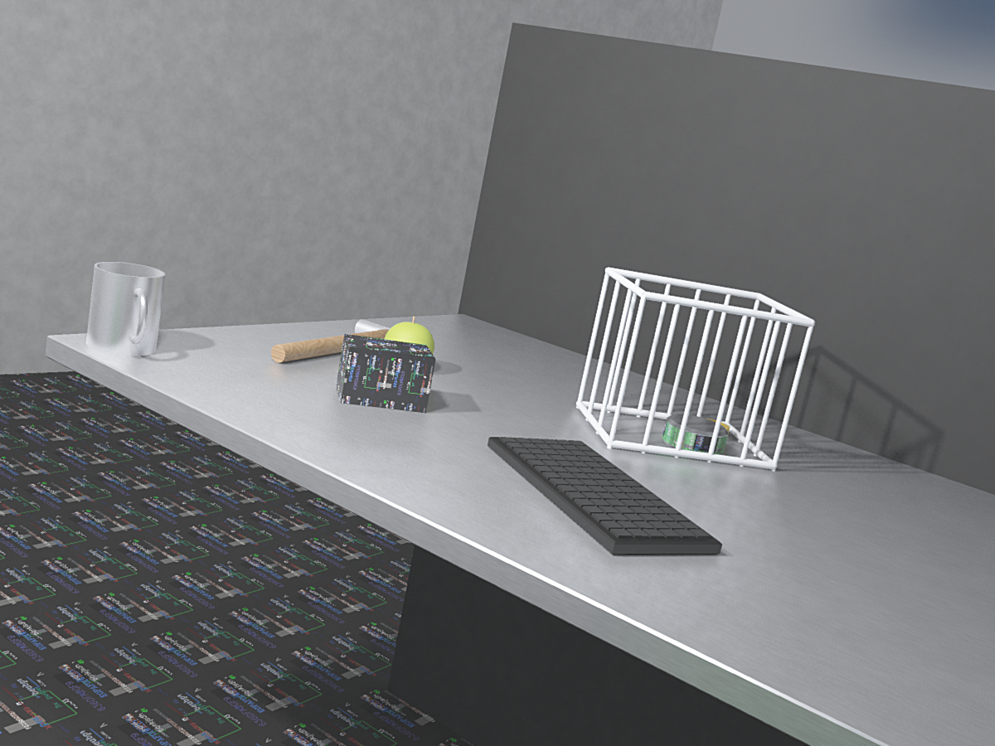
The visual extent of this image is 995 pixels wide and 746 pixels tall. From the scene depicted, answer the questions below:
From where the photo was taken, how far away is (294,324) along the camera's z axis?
1747mm

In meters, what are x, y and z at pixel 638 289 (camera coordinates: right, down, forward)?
(0.178, -0.105, 1.378)

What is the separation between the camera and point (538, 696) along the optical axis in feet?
6.785

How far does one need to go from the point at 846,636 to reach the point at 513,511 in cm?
34.2

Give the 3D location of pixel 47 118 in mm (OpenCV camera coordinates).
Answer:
(-1511, -854, 3668)

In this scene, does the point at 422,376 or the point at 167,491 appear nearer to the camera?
the point at 422,376

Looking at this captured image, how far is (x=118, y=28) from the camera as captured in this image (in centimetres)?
374.7

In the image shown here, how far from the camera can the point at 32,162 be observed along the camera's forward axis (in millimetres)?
3675

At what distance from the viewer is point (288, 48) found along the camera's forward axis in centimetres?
424.1

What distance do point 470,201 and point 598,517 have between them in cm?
420.2

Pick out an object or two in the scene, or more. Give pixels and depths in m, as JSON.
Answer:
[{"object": "mug", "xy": [125, 308], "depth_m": 1.377}, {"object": "keyboard", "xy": [603, 498], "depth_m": 1.162}]

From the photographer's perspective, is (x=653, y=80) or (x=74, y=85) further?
(x=74, y=85)

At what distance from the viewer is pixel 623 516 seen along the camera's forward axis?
1117 millimetres

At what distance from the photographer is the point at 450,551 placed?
1035mm

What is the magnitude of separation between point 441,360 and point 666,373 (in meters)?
0.404

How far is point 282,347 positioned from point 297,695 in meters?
1.008

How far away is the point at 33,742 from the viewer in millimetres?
1915

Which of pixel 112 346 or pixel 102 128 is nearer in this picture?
pixel 112 346
